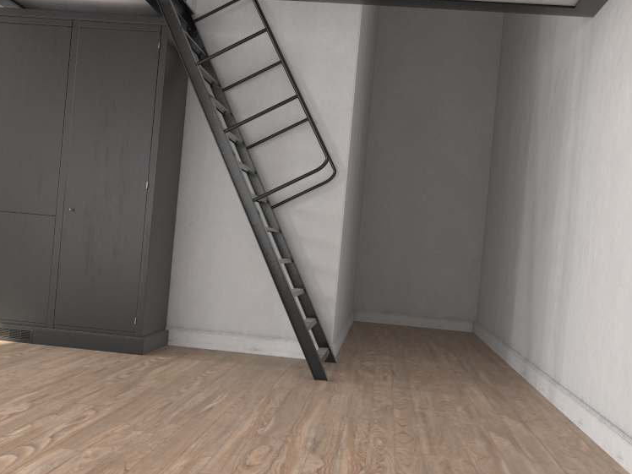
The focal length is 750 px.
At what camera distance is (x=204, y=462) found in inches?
112

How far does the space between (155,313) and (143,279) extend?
15.6 inches

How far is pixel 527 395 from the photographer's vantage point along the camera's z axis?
4960 millimetres

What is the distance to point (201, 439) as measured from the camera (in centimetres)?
316

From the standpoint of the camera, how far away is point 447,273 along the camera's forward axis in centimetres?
919

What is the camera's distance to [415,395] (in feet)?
15.1

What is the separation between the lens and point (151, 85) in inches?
208

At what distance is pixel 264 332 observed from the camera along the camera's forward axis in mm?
5780

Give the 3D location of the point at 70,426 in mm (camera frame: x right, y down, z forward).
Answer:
(-1054, 812, 3193)

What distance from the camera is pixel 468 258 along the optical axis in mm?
9168

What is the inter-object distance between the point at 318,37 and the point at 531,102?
6.92ft

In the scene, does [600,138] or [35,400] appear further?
[600,138]

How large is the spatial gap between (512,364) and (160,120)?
3474mm

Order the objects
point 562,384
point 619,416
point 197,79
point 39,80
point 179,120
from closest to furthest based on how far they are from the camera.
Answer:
point 619,416 → point 562,384 → point 197,79 → point 39,80 → point 179,120

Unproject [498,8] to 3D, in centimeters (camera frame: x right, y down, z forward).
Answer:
(114, -143, 473)

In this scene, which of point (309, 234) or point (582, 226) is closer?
point (582, 226)

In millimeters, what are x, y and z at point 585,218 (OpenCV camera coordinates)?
(1602, -110, 4458)

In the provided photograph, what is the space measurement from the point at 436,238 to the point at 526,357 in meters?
3.51

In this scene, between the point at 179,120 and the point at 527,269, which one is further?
the point at 527,269

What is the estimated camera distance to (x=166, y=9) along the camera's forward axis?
5015 mm

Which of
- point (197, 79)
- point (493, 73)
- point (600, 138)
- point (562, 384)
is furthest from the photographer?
point (493, 73)

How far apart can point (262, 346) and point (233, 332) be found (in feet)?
0.84

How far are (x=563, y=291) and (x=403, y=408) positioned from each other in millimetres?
1427
